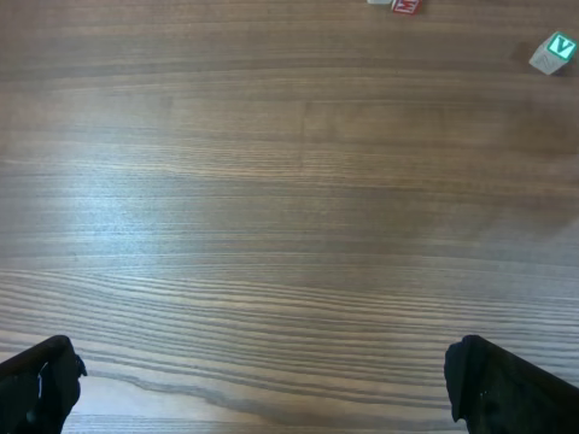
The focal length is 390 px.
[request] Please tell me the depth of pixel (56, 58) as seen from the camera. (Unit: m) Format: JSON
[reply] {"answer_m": 0.487}
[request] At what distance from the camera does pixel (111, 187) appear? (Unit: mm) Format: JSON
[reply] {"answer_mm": 462}
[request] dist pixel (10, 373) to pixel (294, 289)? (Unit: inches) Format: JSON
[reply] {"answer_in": 15.2}
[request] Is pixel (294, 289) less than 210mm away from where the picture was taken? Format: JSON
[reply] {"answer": false}
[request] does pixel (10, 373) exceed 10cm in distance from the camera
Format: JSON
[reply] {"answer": false}
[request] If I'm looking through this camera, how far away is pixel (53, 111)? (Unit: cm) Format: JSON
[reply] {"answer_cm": 47.6}
